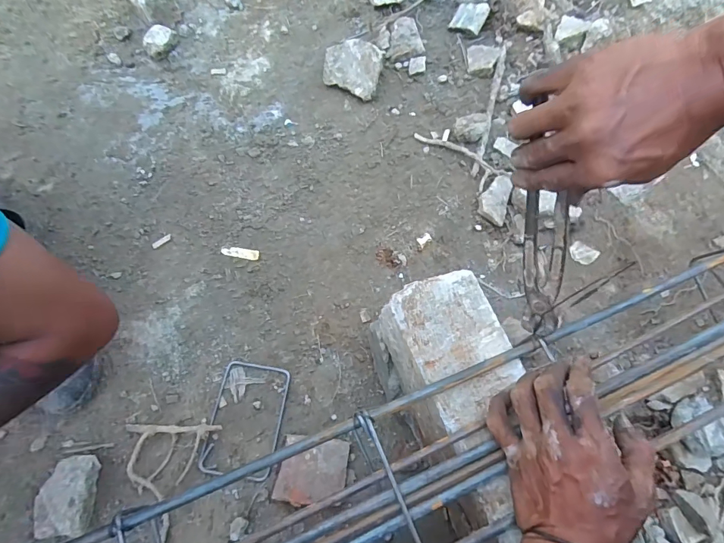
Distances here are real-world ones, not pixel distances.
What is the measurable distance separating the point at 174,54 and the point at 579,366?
2.822 feet

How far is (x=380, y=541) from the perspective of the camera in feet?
1.748

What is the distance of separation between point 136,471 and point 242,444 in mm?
133

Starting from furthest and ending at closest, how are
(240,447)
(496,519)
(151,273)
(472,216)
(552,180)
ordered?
(472,216), (151,273), (240,447), (496,519), (552,180)

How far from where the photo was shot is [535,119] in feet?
0.996

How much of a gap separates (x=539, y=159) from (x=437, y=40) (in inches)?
25.10

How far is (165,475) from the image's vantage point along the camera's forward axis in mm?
543

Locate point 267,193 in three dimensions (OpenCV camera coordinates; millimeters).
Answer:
(-157, -130, 707)

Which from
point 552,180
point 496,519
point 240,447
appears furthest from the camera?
point 240,447

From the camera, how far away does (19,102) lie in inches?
29.69

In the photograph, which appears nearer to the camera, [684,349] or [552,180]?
[552,180]

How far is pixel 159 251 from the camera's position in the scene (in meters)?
0.657

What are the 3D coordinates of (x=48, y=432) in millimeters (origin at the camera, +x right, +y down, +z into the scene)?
(-409, 210, 553)

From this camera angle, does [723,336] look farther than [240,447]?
No

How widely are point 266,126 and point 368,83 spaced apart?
0.198 metres

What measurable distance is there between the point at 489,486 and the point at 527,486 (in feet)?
0.139

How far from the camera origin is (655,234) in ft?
2.154

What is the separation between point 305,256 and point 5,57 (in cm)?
70.3

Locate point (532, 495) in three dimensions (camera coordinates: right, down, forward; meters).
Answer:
(0.139, 0.183, 0.346)

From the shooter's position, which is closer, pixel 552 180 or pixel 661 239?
pixel 552 180

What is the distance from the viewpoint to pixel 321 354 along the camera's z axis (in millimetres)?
615

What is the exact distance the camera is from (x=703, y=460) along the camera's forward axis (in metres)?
0.558

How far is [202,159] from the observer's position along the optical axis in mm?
724
